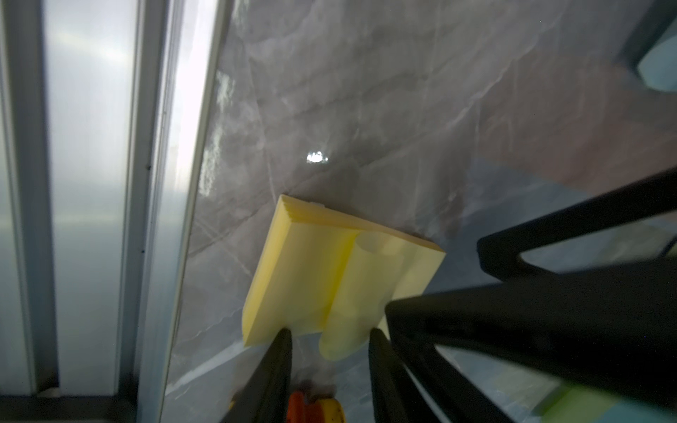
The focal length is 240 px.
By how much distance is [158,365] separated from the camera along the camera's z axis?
11.1 centimetres

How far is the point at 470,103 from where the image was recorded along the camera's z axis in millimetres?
91

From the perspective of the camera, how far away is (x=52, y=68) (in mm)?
65

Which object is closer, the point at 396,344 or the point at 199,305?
the point at 396,344

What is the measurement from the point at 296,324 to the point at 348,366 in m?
0.065

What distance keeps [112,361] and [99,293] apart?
1.43 inches

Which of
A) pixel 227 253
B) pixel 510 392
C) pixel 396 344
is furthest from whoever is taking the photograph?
pixel 510 392

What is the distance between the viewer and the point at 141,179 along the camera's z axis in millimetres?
79

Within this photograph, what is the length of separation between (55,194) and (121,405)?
0.102 meters

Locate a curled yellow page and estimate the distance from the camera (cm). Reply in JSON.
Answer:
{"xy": [362, 292], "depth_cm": 9.3}

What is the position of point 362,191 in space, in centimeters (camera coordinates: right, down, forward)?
(1.3, -0.6, 9.6)

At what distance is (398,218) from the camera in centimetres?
10.4

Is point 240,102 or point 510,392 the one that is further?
point 510,392

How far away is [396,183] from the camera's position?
0.098 m

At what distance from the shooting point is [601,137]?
4.34 inches

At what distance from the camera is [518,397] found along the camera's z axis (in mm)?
199

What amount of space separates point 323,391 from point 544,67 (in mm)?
183

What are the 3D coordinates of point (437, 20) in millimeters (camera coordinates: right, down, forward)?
(35, -57, 77)
